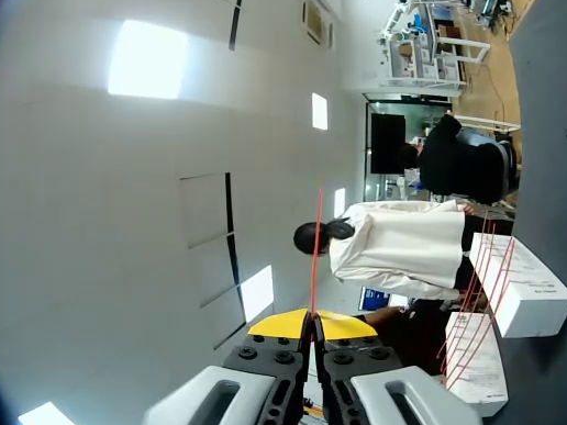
Prompt: What is the true 3D distance from the spot at x=297, y=41 to the spot at x=333, y=102? A rough figure will do.
Response: It comes to 1.5 metres.

Prompt: I want to know how far the spot at x=313, y=38 is from the camera. A rough figure will do.
Response: 3.0 metres, roughly.

Prompt: Which sits further from the lens, the spot at x=453, y=111 or the spot at x=255, y=85?
Response: The spot at x=453, y=111, by depth.

Prompt: How far away does the spot at x=231, y=68 sit from the point where this was shot? A rough figure will do.
Response: Around 1.9 metres.

Prompt: Please identify which of the spot at x=333, y=102 and the spot at x=155, y=207 is nearest the camera.
Response: The spot at x=155, y=207.

Prompt: Depth to the spot at x=297, y=41, please. A rough figure will do.
Response: Around 2.7 metres.

Prompt: The spot at x=453, y=111 is how far from the spot at x=231, y=68? A rough figure will do.
Response: 4.7 metres or so.

